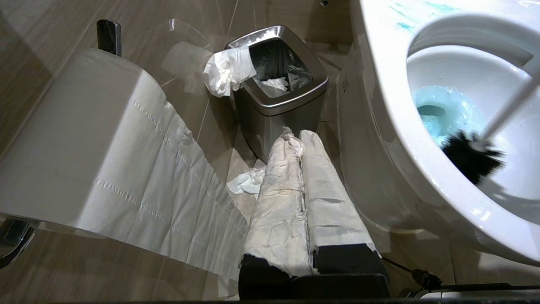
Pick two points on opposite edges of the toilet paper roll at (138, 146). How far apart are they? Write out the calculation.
Actual span ≈ 10.2 cm
Endpoints: (112, 238), (157, 82)
Span in pixels = √((157 - 112)² + (238 - 82)²) = 162 px
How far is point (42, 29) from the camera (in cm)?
20.4
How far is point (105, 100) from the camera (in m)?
0.157
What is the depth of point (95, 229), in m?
0.144
